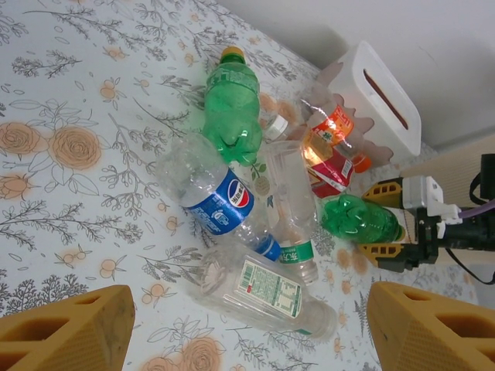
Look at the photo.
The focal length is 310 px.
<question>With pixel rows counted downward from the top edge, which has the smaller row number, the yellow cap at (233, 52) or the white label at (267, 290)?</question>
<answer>the yellow cap</answer>
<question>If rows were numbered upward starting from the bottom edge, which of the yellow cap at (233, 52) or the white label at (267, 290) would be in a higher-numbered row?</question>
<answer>the yellow cap</answer>
